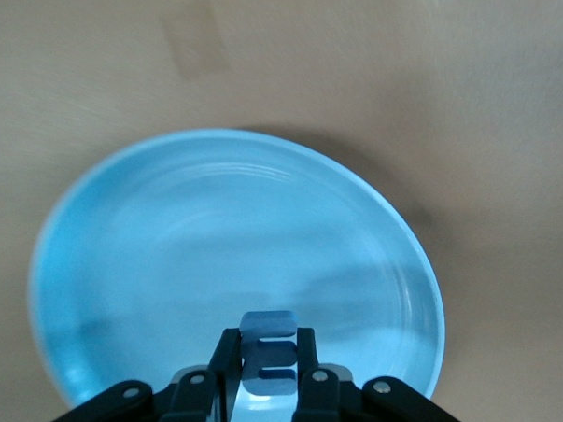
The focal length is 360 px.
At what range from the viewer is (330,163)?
147mm

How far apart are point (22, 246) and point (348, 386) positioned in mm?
187

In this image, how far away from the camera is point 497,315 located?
0.583 feet

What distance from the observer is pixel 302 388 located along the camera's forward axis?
0.366 feet

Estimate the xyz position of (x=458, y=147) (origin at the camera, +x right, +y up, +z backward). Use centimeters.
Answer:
(7.9, 2.8, -15.8)

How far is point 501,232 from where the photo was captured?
0.545 feet

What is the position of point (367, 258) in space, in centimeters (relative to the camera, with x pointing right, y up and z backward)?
(4.0, -2.2, -16.8)

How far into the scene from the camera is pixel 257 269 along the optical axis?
7.11 inches

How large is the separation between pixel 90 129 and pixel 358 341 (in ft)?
0.557

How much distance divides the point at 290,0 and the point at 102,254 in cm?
14.7

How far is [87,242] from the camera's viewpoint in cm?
17.7

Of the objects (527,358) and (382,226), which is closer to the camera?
(382,226)

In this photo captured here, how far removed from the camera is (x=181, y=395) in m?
0.108

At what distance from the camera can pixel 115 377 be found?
20.3 cm

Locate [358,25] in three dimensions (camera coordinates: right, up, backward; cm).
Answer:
(3.2, 7.7, -15.0)

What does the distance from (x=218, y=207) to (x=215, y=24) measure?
0.264 ft

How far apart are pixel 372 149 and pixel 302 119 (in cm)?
3.4

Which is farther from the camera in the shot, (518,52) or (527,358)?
(527,358)

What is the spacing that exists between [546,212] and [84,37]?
22.5 centimetres

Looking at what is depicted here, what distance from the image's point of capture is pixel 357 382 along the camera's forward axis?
0.619ft

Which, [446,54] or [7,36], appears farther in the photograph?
[7,36]
